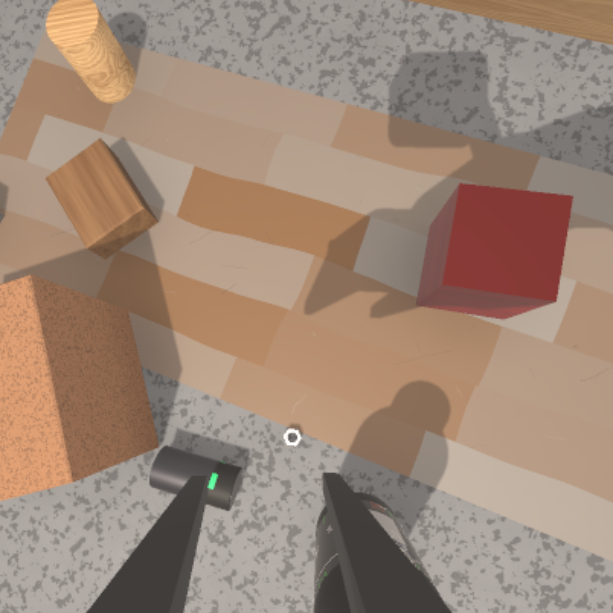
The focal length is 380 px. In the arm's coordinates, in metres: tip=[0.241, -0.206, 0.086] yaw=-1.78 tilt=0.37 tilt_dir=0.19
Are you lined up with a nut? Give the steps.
Nut: pixel (288, 441)
Where the gripper would land: (293, 430)
Offset right in the picture ~ -0.003 m
Offset up in the picture ~ -0.006 m
Picture right, in the arm's axes = (cos(yaw), sin(yaw)) = (cos(-1.78), sin(-1.78)) = (-0.208, -0.978)
Picture up, in the arm's axes = (-sin(yaw), cos(yaw)) = (0.978, -0.208)
Move = offset right * picture right + offset up * picture up = -0.003 * (-0.208, -0.978) + (-0.006) * (0.978, -0.208) = (-0.005, 0.004) m
Target = tip + move = (0.241, -0.206) + (-0.005, 0.004) = (0.236, -0.202) m
Distance to move = sqrt((-0.005)**2 + 0.004**2) = 0.006 m
Lined up (within 0.02 m)? 0.006 < 0.02, so yes
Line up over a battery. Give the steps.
Battery: pixel (188, 464)
Where the gripper would land: (293, 430)
Offset right in the picture ~ -0.061 m
Offset up in the picture ~ -0.017 m
Picture right, in the arm's axes = (cos(yaw), sin(yaw)) = (cos(-1.78), sin(-1.78)) = (-0.208, -0.978)
Picture up, in the arm's axes = (-sin(yaw), cos(yaw)) = (0.978, -0.208)
Move = offset right * picture right + offset up * picture up = -0.061 * (-0.208, -0.978) + (-0.017) * (0.978, -0.208) = (-0.004, 0.063) m
Target = tip + move = (0.241, -0.206) + (-0.004, 0.063) = (0.237, -0.143) m
Distance to move = sqrt((-0.004)**2 + 0.063**2) = 0.063 m
Already lined up (within 0.02 m)? 0.063 >= 0.02, so no
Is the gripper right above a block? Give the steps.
Block: pixel (101, 200)
Where the gripper would land: (293, 430)
Offset right in the picture ~ -0.117 m
Offset up in the picture ~ 0.146 m
Picture right, in the arm's axes = (cos(yaw), sin(yaw)) = (cos(-1.78), sin(-1.78)) = (-0.208, -0.978)
Picture up, in the arm's axes = (-sin(yaw), cos(yaw)) = (0.978, -0.208)
Move = offset right * picture right + offset up * picture up = -0.117 * (-0.208, -0.978) + 0.146 * (0.978, -0.208) = (0.167, 0.084) m
Target = tip + move = (0.241, -0.206) + (0.167, 0.084) = (0.408, -0.122) m
Distance to move = sqrt(0.167**2 + 0.084**2) = 0.187 m
Lined up (within 0.02 m)? 0.187 >= 0.02, so no
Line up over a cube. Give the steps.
Cube: pixel (494, 252)
Where the gripper would land: (293, 430)
Offset right in the picture ~ 0.101 m
Offset up in the picture ~ 0.090 m
Picture right, in the arm's axes = (cos(yaw), sin(yaw)) = (cos(-1.78), sin(-1.78)) = (-0.208, -0.978)
Picture up, in the arm's axes = (-sin(yaw), cos(yaw)) = (0.978, -0.208)
Move = offset right * picture right + offset up * picture up = 0.101 * (-0.208, -0.978) + 0.090 * (0.978, -0.208) = (0.067, -0.117) m
Target = tip + move = (0.241, -0.206) + (0.067, -0.117) = (0.308, -0.323) m
Distance to move = sqrt(0.067**2 + (-0.117)**2) = 0.135 m
Already lined up (within 0.02 m)? 0.135 >= 0.02, so no
